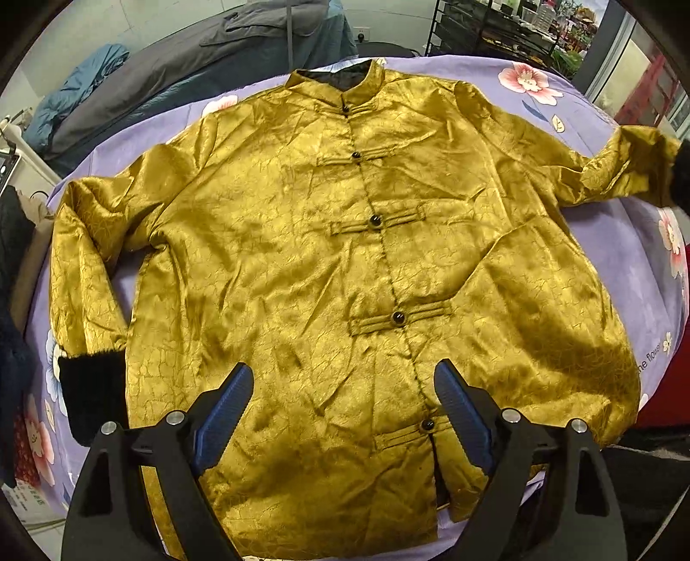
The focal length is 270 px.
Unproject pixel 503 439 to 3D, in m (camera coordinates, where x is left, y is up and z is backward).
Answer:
(-0.048, -0.045, -0.062)

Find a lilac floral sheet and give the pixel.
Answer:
(581, 127)

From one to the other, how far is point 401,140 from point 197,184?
22.9 cm

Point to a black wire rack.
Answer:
(496, 26)

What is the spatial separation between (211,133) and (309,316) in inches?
10.48

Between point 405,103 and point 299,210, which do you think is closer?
point 299,210

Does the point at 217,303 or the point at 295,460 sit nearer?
the point at 295,460

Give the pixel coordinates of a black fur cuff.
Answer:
(92, 392)

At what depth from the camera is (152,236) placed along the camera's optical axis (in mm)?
207

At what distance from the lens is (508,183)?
239 mm

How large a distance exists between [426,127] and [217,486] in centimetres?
42.9

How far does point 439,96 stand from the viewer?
289mm

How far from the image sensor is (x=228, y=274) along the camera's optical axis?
212 mm

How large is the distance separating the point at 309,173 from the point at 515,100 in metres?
0.431

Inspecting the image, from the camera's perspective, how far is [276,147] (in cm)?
25.5

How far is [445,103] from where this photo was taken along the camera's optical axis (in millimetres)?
284

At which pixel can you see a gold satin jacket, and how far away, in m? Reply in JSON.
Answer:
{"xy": [345, 259], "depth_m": 0.220}

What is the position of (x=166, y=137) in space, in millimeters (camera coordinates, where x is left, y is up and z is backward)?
(285, 244, -299)

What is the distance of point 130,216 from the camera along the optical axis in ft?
0.638

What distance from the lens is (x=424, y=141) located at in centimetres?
26.6

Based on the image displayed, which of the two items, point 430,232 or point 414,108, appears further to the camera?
point 414,108
